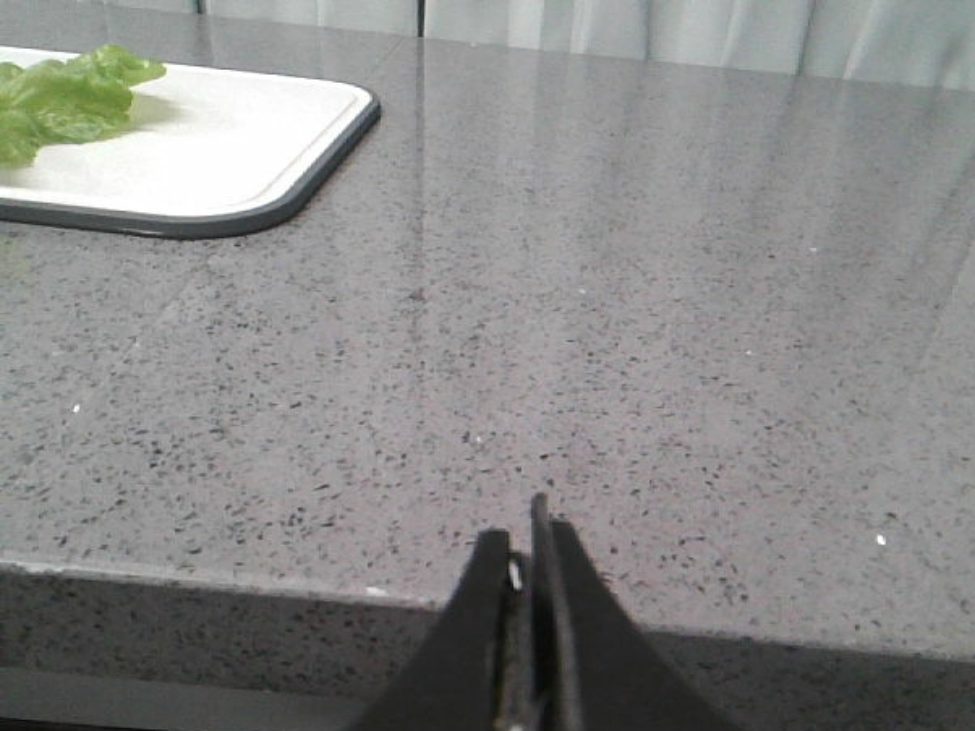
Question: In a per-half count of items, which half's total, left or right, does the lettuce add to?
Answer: left

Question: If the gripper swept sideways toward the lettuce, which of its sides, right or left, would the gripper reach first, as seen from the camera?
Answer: right

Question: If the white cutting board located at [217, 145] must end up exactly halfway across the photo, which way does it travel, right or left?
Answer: right

